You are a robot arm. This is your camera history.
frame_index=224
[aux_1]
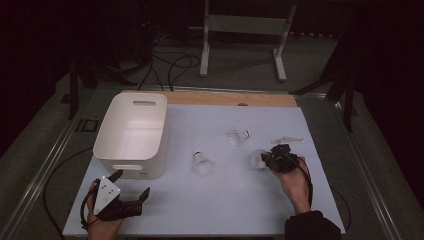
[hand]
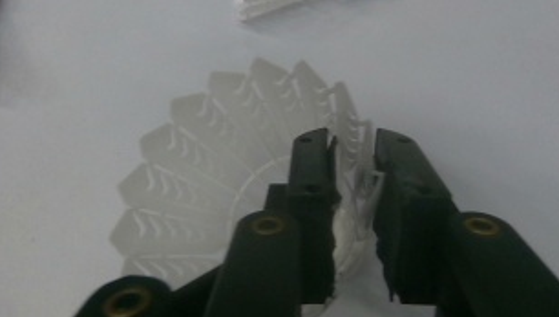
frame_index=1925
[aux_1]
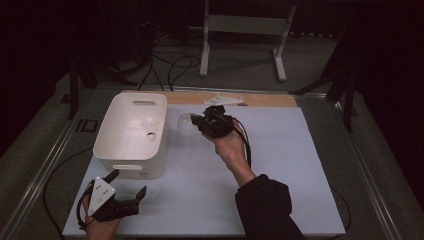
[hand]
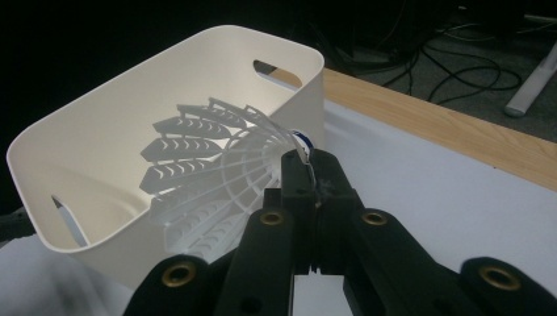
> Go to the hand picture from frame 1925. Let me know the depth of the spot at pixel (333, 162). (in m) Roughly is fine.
Roughly 0.11 meters.
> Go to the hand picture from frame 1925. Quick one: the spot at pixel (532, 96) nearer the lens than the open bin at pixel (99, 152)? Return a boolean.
False
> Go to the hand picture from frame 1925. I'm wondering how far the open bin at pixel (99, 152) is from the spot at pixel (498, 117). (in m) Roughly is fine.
Roughly 1.44 meters.
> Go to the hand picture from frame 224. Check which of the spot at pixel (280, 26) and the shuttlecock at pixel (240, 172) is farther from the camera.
The spot at pixel (280, 26).
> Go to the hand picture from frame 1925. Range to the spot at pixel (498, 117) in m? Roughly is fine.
Roughly 1.20 meters.
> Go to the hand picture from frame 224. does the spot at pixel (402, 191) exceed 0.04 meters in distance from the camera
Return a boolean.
True
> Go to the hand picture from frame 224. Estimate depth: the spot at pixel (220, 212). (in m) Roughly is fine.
Roughly 0.16 meters.
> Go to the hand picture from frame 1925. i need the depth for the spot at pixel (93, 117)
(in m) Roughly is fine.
Roughly 0.30 meters.
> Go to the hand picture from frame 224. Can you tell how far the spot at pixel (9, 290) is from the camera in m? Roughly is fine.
Roughly 0.16 meters.
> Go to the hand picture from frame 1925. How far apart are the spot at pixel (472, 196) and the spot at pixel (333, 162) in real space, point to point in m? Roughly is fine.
Roughly 0.27 meters.
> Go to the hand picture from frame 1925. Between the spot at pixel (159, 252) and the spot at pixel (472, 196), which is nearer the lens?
The spot at pixel (159, 252).
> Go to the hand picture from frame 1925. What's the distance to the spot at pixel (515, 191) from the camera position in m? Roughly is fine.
Roughly 0.30 meters.
